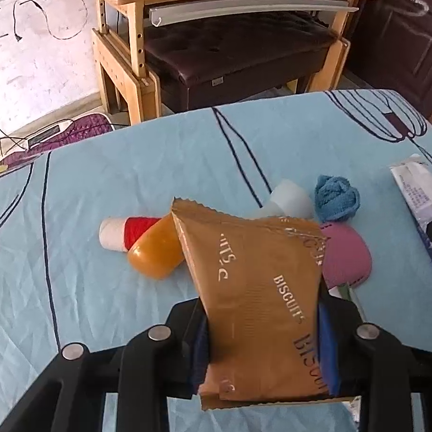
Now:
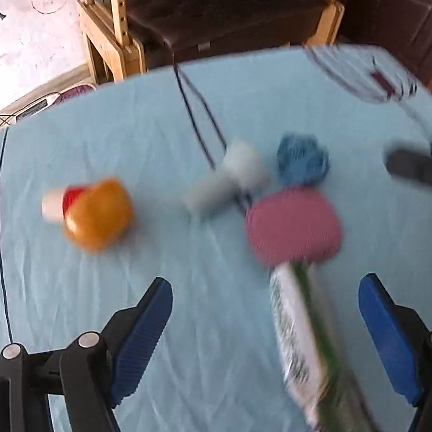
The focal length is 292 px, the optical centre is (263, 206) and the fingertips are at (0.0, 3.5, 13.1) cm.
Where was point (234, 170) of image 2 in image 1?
[280, 206]
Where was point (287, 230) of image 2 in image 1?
[328, 260]
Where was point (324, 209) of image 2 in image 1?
[357, 241]
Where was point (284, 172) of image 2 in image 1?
[322, 208]
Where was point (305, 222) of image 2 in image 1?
[341, 253]
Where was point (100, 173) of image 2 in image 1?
[153, 204]
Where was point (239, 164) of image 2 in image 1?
[285, 202]
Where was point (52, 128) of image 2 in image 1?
[100, 156]
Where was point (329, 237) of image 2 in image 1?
[363, 266]
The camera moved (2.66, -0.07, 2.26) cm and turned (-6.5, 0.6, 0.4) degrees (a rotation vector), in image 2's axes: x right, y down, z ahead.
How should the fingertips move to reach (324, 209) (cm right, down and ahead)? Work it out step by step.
Match in image 1: (357, 241)
Lens distortion: too large to triangulate
Depth by eye ≈ 17.4 cm
Right of the camera = (x - centre x) · depth / focal length = (324 - 263) · 17.4 / 292 = 3.6 cm
Down from the camera = (y - centre y) · depth / focal length = (209 - 206) · 17.4 / 292 = 0.2 cm
From the fingertips = (right, down, depth) - fingertips = (3.6, 0.2, 17.4) - (0.0, 3.5, 13.1) = (3.6, -3.3, 4.3) cm
If I closed now, would that point be between the fingertips? no
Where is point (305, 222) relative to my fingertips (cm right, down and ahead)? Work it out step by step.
Match in image 1: (341, 253)
Lens distortion: too large to triangulate
Depth by eye ≈ 16.4 cm
Right of the camera = (x - centre x) · depth / focal length = (305 - 263) · 16.4 / 292 = 2.4 cm
Down from the camera = (y - centre y) · depth / focal length = (222 - 206) · 16.4 / 292 = 0.9 cm
From the fingertips = (right, down, depth) - fingertips = (2.4, 0.9, 16.4) - (0.0, 3.5, 13.1) = (2.4, -2.6, 3.3) cm
If I closed now, would that point be between the fingertips? no
